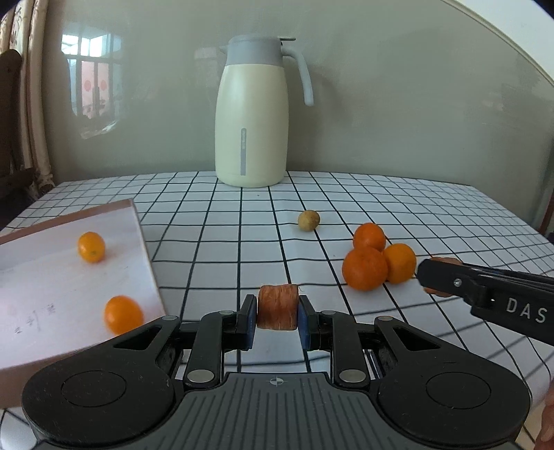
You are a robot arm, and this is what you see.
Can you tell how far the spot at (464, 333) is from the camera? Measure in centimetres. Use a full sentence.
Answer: The distance from the camera to the spot at (464, 333) is 17.7 centimetres.
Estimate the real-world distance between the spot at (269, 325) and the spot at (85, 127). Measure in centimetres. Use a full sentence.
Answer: As the crow flies, the spot at (269, 325) to the spot at (85, 127) is 63.5 centimetres.
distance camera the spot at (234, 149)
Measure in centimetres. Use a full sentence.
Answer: The picture puts the spot at (234, 149) at a depth of 40.0 centimetres.
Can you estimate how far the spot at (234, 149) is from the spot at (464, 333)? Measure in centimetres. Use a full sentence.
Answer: The 3D distance between the spot at (464, 333) and the spot at (234, 149) comes to 40.0 centimetres.
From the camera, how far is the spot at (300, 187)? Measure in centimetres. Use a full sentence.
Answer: Relative to the camera, the spot at (300, 187) sits at a depth of 45.1 centimetres.
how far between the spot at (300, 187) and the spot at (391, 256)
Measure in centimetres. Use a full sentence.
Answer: The spot at (391, 256) lies at a distance from the spot at (300, 187) of about 25.7 centimetres.
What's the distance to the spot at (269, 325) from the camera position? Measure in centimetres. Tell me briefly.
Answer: The camera depth at the spot at (269, 325) is 13.0 centimetres.
